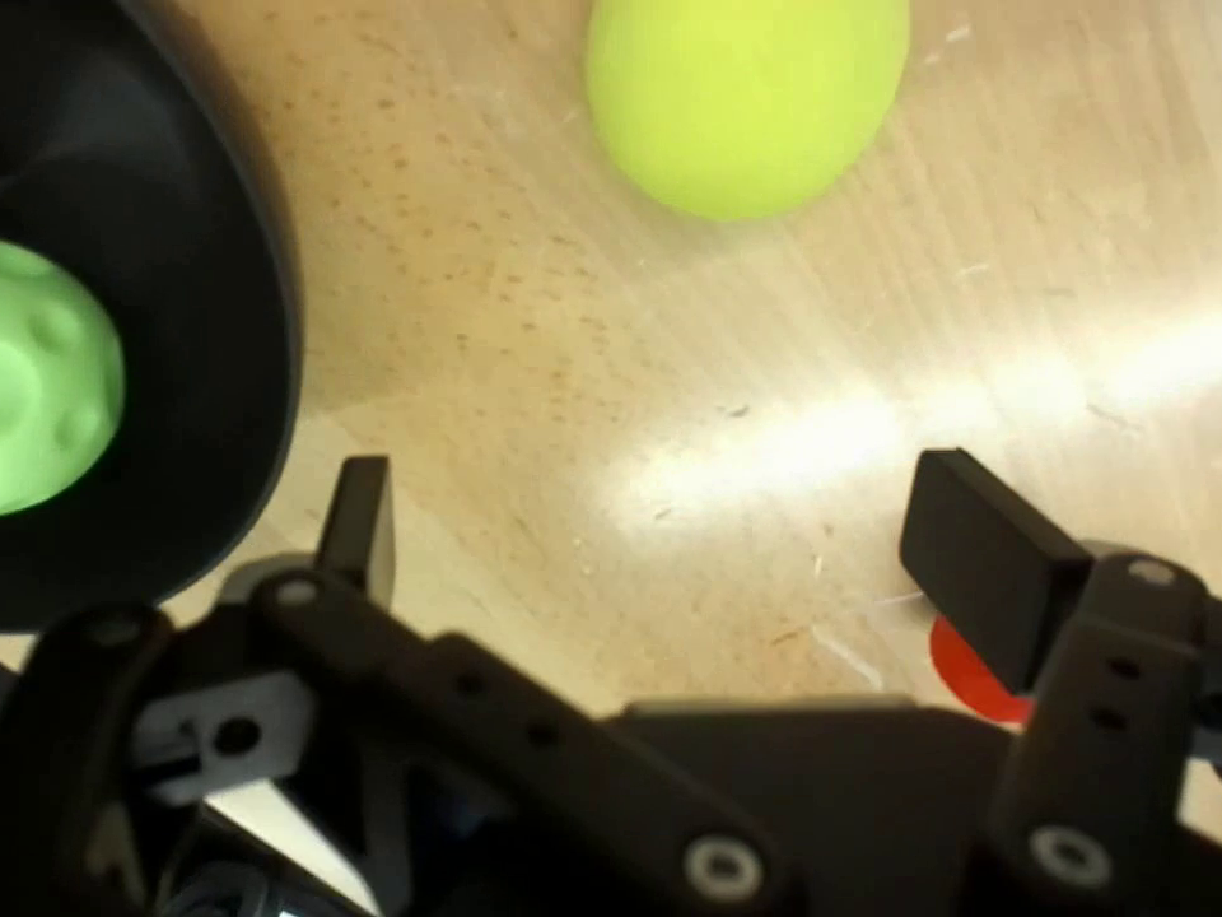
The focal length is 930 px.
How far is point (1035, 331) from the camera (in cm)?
24.2
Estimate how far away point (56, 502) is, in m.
0.239
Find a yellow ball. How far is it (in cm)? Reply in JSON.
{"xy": [742, 87], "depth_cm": 16.3}
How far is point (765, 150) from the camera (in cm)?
17.0
